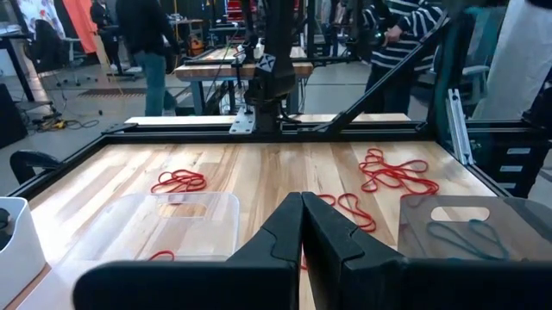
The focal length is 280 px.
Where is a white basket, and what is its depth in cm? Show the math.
Position in the image: (21, 255)
Edge pixels: (22, 199), (22, 288)
Size in pixels = 288 - 199 = 89 px
True size ≈ 9.3 cm
Depth = focal length * true size / size in pixels = 280 * 9.3 / 89 = 29.3 cm
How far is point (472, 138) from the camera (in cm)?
57.2
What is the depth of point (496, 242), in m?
0.33
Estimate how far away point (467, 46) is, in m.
0.49
